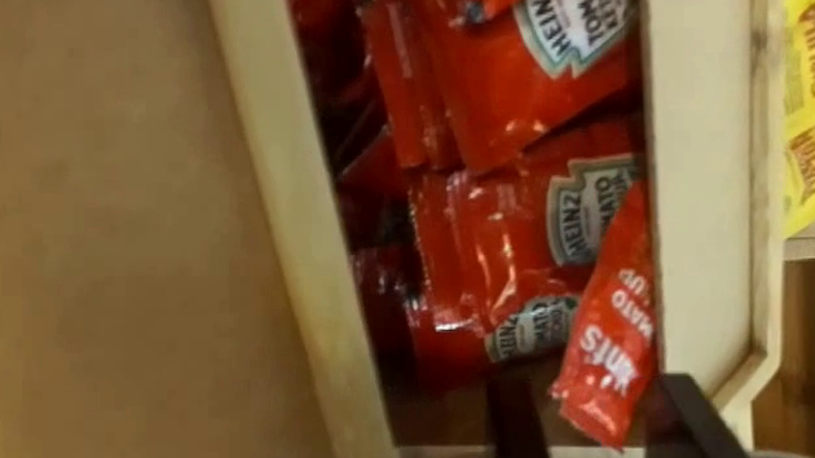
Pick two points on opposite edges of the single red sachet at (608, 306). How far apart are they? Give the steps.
True size ≈ 1.5 cm
Endpoints: (582, 297), (655, 323)
Size in the image = √((655 − 582)² + (323 − 297)²) = 77 px
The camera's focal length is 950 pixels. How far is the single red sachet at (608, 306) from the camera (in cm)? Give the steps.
Depth = focal length × true size ÷ size in the image = 950 × 1.5 ÷ 77 = 18.5 cm
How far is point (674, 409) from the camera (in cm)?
15.1
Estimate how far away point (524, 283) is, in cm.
20.0
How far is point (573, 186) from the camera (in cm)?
18.8
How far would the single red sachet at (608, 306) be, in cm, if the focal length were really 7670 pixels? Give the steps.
Depth = focal length × true size ÷ size in the image = 7670 × 1.5 ÷ 77 = 149.4 cm
